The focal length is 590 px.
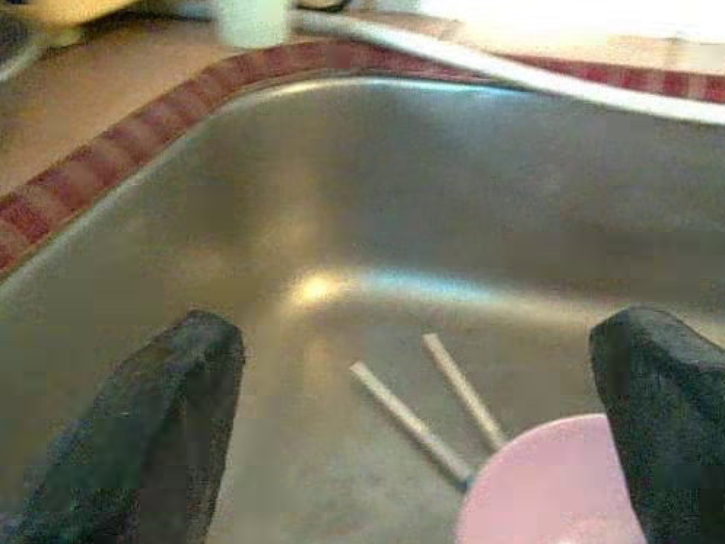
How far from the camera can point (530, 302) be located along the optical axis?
0.35 m

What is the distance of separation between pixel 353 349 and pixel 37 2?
23.0cm

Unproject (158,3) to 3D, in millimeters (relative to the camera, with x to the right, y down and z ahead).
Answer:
(-118, -155, 347)

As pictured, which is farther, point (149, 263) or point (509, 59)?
point (509, 59)

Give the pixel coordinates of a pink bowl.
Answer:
[572,541]

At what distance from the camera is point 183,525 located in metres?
0.07

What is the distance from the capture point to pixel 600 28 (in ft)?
1.16

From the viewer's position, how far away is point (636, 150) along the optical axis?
288 millimetres

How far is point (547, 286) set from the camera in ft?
1.14

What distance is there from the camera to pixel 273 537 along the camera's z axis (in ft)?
0.85

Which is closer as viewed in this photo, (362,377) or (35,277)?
(35,277)

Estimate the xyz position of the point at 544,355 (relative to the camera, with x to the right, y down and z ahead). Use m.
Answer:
(0.109, 0.050, 0.346)

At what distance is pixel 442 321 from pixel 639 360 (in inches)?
10.94

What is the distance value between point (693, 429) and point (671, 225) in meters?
0.27

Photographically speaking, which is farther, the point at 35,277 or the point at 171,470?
the point at 35,277

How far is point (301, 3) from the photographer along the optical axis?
1.191 feet

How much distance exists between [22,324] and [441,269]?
23.4cm

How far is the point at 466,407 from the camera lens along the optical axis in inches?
12.52
